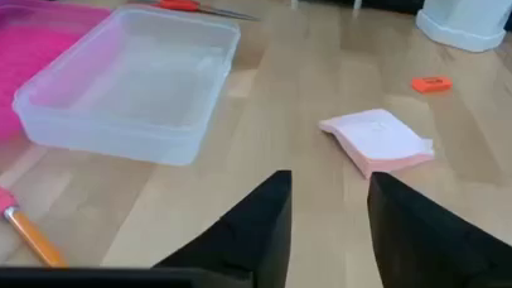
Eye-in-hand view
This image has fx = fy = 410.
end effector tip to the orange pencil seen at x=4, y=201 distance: 249 millimetres
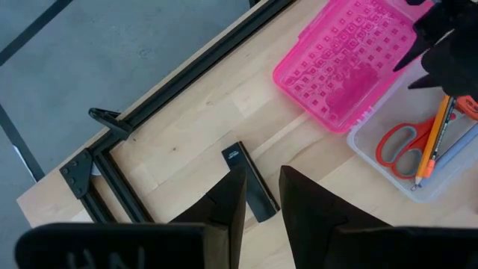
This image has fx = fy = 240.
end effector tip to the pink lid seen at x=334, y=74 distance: 311 millimetres
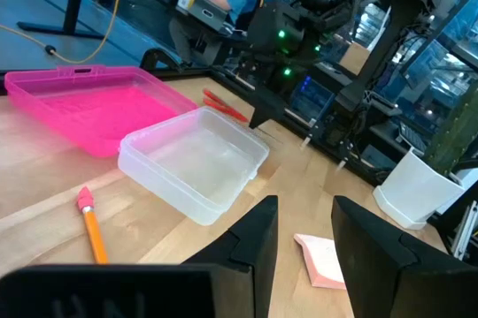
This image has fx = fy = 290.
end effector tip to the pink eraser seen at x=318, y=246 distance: 289 millimetres
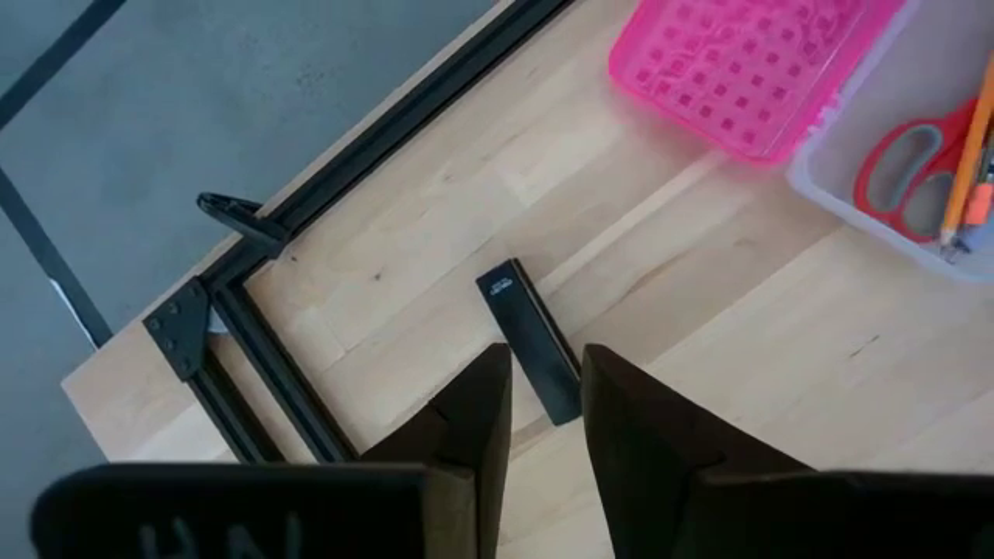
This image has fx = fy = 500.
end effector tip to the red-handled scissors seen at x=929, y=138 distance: 371 millimetres
